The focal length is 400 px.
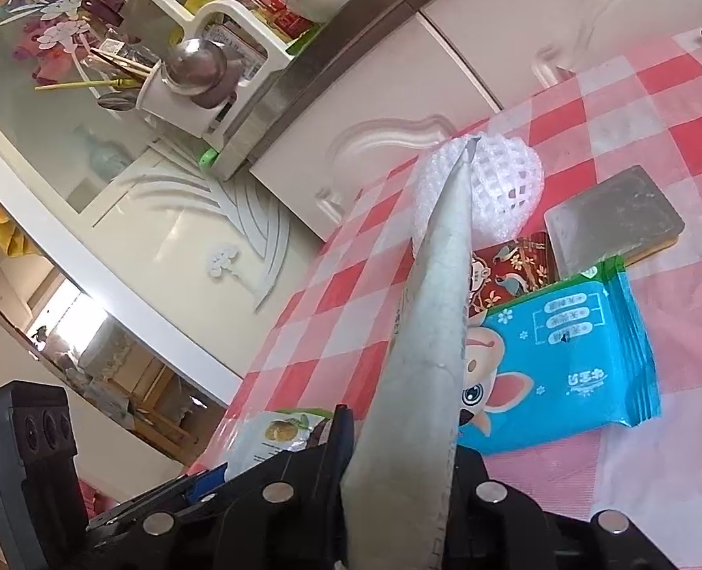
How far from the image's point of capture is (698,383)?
89 mm

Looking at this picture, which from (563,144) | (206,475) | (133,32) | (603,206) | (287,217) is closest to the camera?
(603,206)

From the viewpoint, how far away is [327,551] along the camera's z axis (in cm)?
6.4

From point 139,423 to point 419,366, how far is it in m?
2.679

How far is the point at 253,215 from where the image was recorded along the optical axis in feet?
2.411

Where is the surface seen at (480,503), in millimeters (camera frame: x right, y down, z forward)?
(26, 45, 71)

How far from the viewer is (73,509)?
13.6 cm

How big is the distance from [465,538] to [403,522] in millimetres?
13

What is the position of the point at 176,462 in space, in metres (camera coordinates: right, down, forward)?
(-1.148, 1.114, 2.214)

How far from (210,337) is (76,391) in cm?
206.8

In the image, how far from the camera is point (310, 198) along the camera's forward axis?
2.120ft

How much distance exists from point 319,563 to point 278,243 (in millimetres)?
718

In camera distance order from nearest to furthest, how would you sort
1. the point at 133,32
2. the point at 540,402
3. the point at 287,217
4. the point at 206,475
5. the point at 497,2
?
1. the point at 540,402
2. the point at 206,475
3. the point at 497,2
4. the point at 133,32
5. the point at 287,217

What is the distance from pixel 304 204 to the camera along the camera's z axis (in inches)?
26.17

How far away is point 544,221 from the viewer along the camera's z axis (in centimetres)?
21.0

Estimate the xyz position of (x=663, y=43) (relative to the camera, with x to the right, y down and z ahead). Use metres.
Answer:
(0.271, -0.228, 0.226)

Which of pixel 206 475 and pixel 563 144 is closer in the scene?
pixel 206 475

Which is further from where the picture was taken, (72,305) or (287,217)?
(72,305)

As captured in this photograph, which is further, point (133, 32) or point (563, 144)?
point (133, 32)

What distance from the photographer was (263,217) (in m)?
0.745

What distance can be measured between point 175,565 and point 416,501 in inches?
1.98

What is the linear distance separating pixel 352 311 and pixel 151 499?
8.23 inches

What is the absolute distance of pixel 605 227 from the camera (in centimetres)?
15.6
